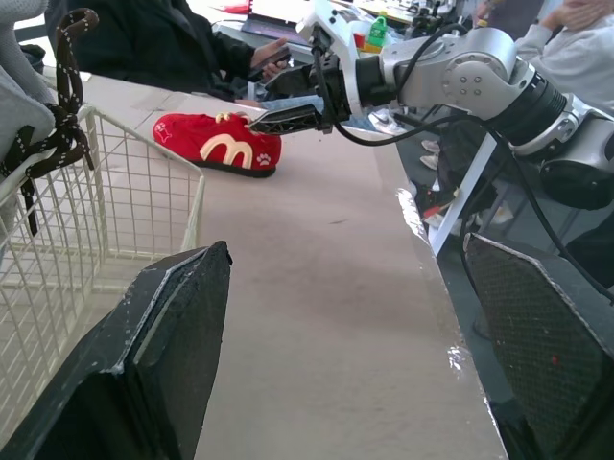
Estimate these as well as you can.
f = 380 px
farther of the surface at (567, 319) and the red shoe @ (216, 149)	the red shoe @ (216, 149)
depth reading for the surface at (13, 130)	15.7 cm
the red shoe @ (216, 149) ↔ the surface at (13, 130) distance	31.1 cm
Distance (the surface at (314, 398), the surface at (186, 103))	52.7 cm
